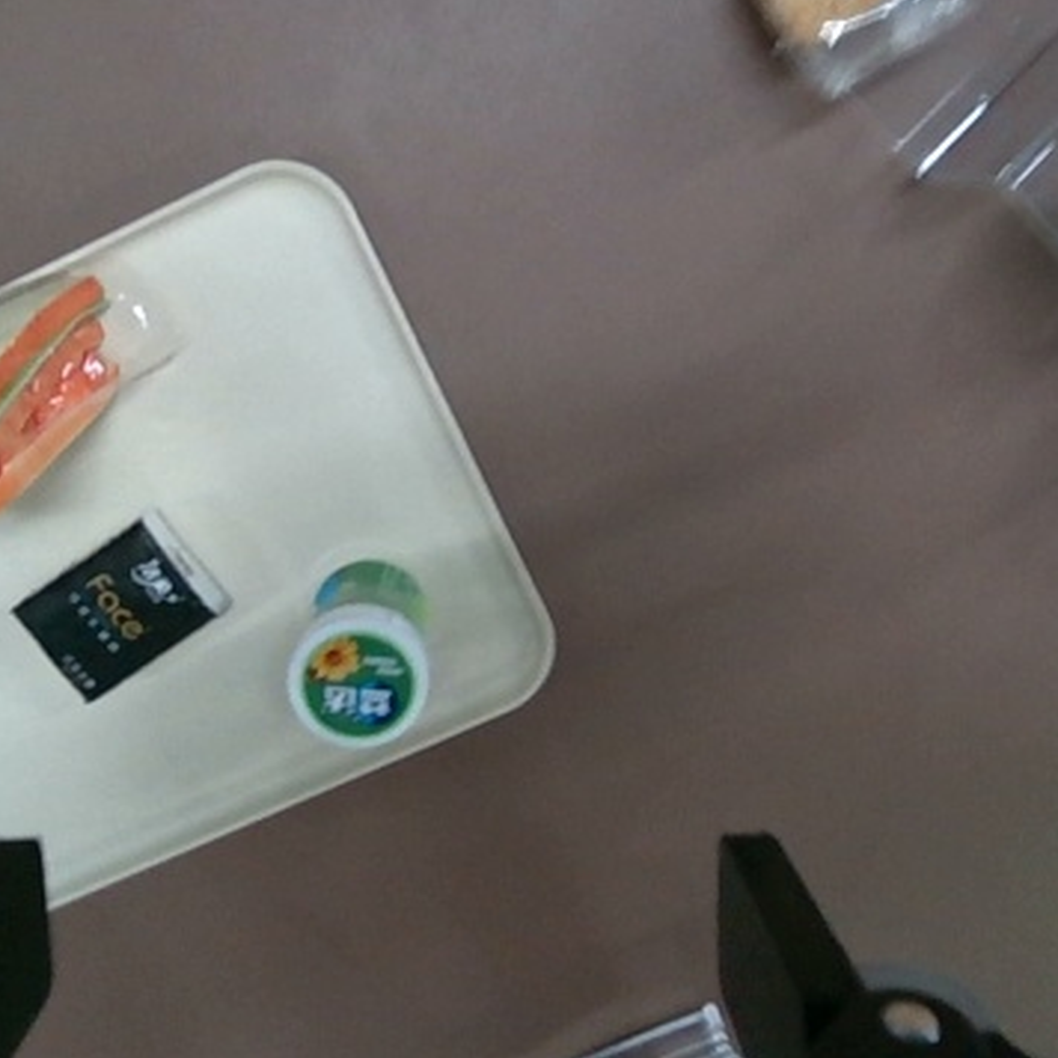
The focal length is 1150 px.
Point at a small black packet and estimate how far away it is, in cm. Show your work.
Position in the image: (120, 607)
Edges: (49, 658), (178, 568)
Size in pixels = sqrt((178 - 49)^2 + (658 - 568)^2) = 157 px
True size: about 7.1 cm
Depth = focal length * true size / size in pixels = 1150 * 7.1 / 157 = 52.0 cm
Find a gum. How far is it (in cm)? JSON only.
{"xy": [358, 676], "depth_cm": 44.2}
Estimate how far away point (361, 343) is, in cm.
49.7
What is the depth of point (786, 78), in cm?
47.9
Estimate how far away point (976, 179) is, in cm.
48.9
